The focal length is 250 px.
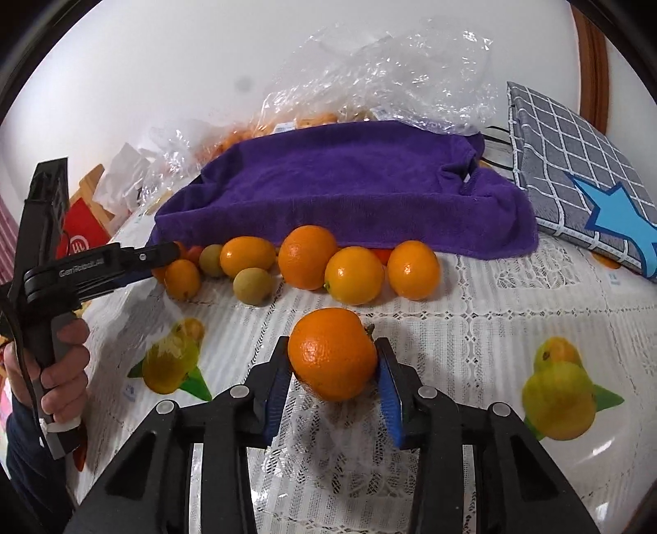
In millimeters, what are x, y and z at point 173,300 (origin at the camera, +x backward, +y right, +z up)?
(-185, -137, -18)

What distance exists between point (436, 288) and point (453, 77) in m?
0.30

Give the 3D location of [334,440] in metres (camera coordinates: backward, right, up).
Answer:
(-0.100, 0.001, -0.074)

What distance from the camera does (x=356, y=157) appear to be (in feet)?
0.92

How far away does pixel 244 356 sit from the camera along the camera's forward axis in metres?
0.14

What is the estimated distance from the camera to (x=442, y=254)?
16.4 cm

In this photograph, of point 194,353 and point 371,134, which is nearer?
point 194,353

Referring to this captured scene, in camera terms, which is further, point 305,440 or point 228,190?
point 228,190

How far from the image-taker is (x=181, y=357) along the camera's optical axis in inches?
5.71

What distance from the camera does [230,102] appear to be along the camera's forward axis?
17.39 inches

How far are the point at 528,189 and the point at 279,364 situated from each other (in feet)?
0.76

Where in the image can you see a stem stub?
(370,329)

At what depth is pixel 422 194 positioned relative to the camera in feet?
0.49

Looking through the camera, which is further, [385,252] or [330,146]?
[330,146]

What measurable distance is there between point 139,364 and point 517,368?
0.25 m

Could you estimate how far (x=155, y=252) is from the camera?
0.16m

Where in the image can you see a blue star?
(619, 212)

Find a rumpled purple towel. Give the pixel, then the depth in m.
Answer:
(349, 185), 0.238 m

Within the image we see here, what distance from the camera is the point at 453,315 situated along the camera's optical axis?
0.13 meters

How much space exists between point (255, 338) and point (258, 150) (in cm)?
31.1
